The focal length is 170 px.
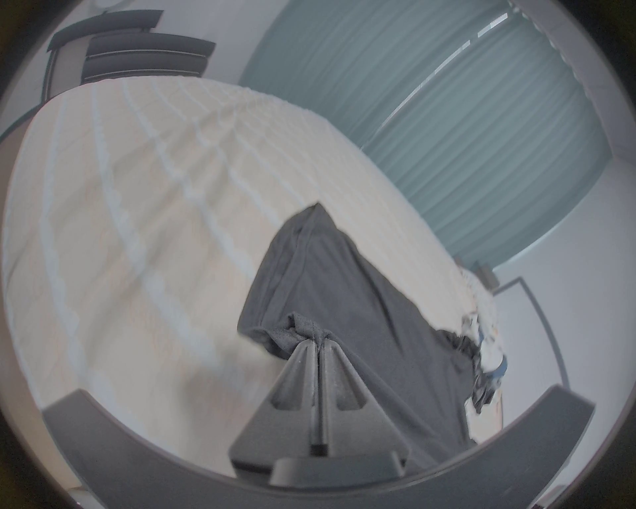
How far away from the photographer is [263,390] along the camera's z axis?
106 mm

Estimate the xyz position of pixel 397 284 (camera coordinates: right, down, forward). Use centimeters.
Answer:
(15.9, 5.9, 32.0)

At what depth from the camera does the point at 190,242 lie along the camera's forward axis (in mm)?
129

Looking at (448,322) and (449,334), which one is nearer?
(449,334)

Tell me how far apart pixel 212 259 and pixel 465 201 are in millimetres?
1730

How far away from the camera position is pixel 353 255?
0.251 m

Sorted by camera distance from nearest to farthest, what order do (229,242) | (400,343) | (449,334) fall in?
(229,242) < (400,343) < (449,334)

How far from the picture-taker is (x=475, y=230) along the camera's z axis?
1.205 metres

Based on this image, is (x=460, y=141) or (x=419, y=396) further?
(x=460, y=141)

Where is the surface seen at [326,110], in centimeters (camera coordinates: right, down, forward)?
(8.3, -127.7, 124.3)

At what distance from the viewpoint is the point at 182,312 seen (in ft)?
0.331

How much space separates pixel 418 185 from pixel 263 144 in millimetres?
1406

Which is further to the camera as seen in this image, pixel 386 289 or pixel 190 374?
pixel 386 289

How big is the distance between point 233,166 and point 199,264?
160 millimetres

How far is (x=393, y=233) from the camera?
463mm

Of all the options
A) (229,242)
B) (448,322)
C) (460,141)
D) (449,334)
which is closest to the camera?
(229,242)

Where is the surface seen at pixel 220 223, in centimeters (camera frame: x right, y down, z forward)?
(-9.8, -3.1, 15.7)

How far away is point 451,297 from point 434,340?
432mm

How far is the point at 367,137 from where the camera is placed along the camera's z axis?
1.236 metres

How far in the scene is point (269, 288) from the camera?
0.513 feet

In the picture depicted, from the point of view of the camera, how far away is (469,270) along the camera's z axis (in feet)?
4.655

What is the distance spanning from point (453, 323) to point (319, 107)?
1.799 m

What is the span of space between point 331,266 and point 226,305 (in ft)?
0.428
